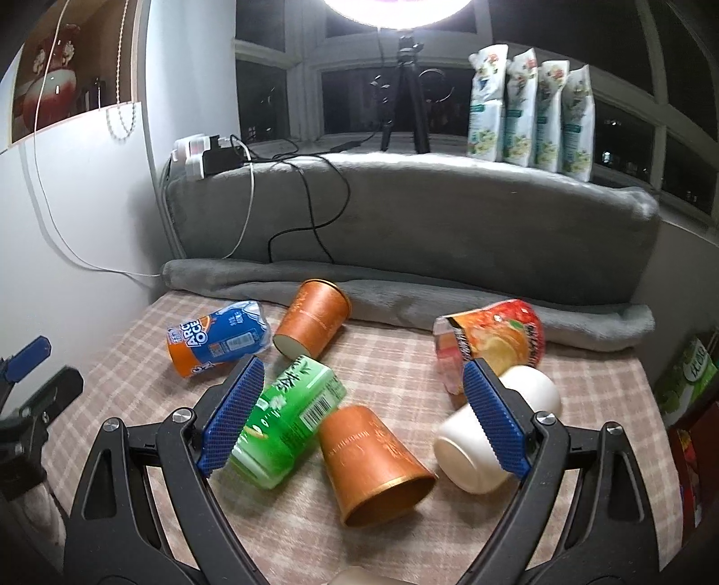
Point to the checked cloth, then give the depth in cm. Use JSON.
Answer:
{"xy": [583, 382], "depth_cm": 23.8}

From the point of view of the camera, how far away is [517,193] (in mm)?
279

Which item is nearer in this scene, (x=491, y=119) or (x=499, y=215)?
(x=499, y=215)

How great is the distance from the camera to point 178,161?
361mm

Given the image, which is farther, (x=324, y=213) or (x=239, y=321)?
(x=324, y=213)

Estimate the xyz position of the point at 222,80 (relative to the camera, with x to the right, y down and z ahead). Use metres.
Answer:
(-0.366, -0.537, 0.516)

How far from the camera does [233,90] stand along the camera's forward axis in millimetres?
565

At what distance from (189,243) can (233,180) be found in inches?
7.57

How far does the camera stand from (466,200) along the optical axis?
303 millimetres

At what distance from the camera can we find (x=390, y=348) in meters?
0.327

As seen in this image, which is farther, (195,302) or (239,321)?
(195,302)

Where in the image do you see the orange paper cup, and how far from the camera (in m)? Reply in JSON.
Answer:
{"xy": [372, 463], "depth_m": 0.149}

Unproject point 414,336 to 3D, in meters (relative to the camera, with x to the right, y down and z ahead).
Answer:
(0.067, 0.066, 0.341)

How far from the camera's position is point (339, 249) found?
0.387 meters

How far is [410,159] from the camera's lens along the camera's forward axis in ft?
1.046

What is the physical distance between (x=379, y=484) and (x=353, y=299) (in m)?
0.246

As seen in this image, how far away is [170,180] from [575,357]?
2.424 ft

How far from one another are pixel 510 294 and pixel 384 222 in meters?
0.199

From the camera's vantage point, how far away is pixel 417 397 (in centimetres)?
26.4
